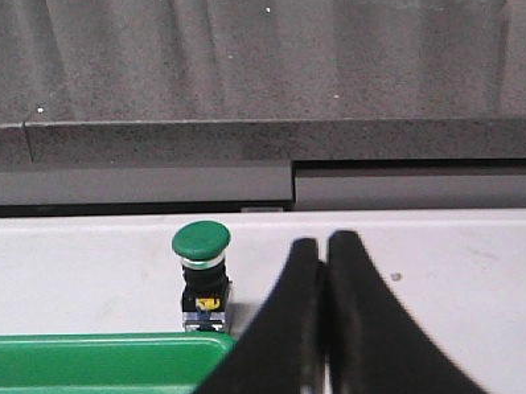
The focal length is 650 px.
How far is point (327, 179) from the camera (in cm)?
59.9
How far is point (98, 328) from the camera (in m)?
0.468
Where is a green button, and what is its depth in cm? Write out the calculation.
Position in the image: (200, 241)
Endpoints: (172, 240), (229, 240)
Size in the image = 229 - 172 = 57 px
True size: about 3.8 cm
Depth = focal length * true size / size in the image = 650 * 3.8 / 57 = 43.3 cm
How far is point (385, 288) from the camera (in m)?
0.093
